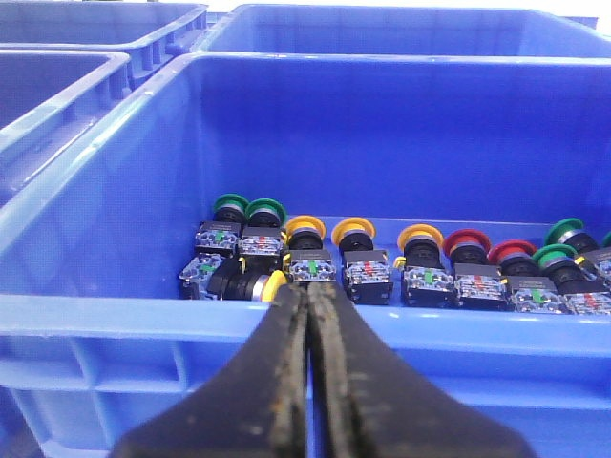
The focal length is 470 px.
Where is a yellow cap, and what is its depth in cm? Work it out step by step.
Pixel: (355, 223)
Edge pixels: (332, 233), (373, 225)
Apparent size = √((373 - 332)² + (233 - 225)²) = 42 px
Physical size ≈ 3.6 cm
Distance from the camera = focal length · physical size / apparent size = 470 · 3.6 / 42 = 40.3 cm
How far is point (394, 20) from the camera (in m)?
0.673
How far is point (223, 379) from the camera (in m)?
0.077
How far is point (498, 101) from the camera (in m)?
0.411
